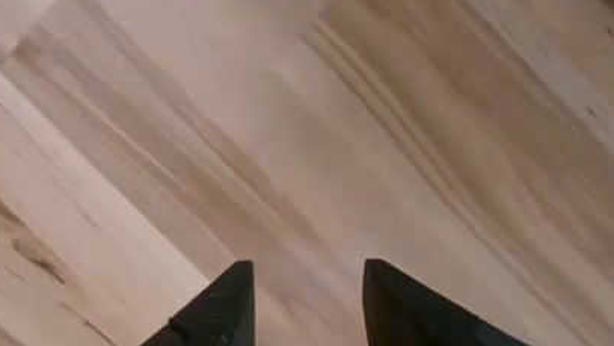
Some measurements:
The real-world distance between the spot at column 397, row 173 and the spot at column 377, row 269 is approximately 12 centimeters.
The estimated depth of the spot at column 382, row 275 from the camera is 10 centimeters.
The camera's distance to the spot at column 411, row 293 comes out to 9 centimeters.
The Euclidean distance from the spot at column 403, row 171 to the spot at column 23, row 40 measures 18 centimeters.
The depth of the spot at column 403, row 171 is 22 centimeters.
